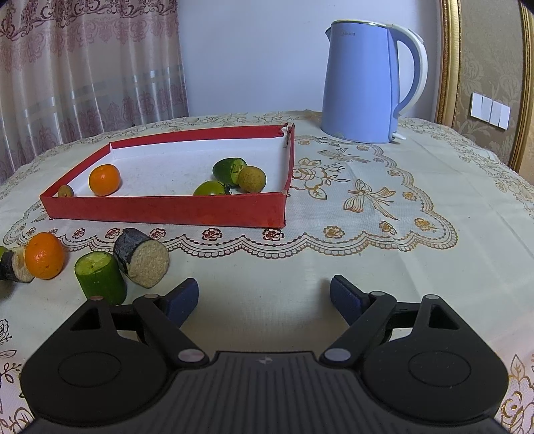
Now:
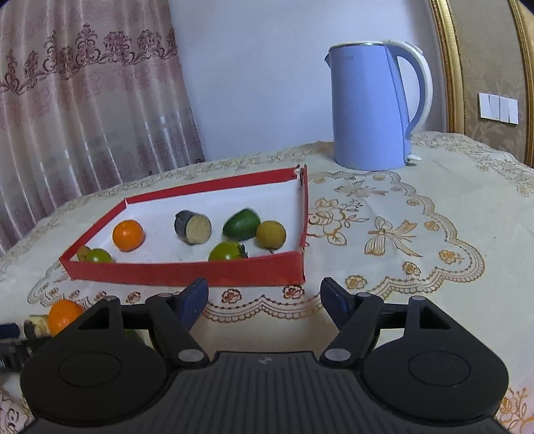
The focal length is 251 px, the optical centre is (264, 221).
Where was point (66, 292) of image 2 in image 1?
[44, 231]
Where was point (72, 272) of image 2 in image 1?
[52, 211]
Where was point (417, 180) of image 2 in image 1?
[399, 156]
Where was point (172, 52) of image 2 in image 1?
[171, 9]
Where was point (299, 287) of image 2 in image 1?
[279, 231]
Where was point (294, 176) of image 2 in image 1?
[281, 133]
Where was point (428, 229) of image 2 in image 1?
[405, 198]
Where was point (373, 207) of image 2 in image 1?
[354, 171]
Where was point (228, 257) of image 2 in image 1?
[210, 194]
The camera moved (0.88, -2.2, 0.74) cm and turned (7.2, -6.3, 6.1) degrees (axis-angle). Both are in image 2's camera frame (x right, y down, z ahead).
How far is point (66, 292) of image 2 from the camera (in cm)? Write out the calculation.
Same point in image 1: (44, 231)
Lens distortion: too large to triangulate
Estimated depth ≈ 23.2 cm
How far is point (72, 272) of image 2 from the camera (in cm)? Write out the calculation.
Same point in image 1: (52, 211)
Lens distortion: too large to triangulate
Estimated depth ≈ 24.7 cm
